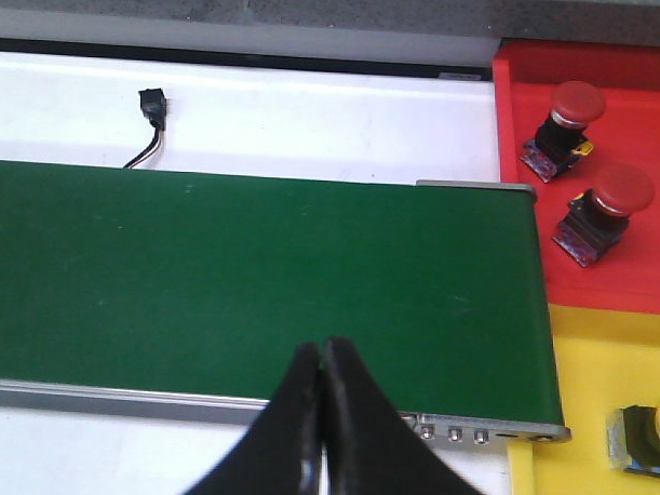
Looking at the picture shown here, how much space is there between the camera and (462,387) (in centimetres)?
29.1

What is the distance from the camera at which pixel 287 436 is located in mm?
77

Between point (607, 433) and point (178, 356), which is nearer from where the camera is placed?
point (178, 356)

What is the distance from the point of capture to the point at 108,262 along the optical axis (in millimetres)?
326

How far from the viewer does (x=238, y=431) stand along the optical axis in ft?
1.13

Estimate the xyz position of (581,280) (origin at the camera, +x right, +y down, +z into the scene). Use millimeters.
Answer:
(184, 24, 396)

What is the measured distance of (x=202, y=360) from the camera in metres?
0.30

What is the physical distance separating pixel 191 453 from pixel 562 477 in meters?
0.23

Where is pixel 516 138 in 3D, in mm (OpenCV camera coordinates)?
(161, -94, 461)

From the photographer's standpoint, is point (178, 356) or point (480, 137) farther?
point (480, 137)

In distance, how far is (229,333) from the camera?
1.002ft

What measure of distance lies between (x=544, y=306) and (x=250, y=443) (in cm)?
27.8

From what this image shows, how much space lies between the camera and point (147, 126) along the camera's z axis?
46.6 cm

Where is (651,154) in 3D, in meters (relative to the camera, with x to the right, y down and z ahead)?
(0.277, -0.081, 0.465)

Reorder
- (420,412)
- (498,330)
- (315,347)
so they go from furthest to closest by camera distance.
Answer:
(498,330) > (420,412) > (315,347)

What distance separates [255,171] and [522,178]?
8.68 inches

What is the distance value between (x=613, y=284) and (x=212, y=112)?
354 millimetres

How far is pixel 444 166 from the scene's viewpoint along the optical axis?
0.45m

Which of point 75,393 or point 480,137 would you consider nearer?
point 75,393

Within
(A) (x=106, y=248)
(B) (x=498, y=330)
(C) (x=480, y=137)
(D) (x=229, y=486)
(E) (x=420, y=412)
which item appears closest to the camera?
(D) (x=229, y=486)

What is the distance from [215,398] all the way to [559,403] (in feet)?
0.60

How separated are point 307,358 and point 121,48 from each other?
1.616 ft

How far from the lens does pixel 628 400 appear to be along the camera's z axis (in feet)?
1.17
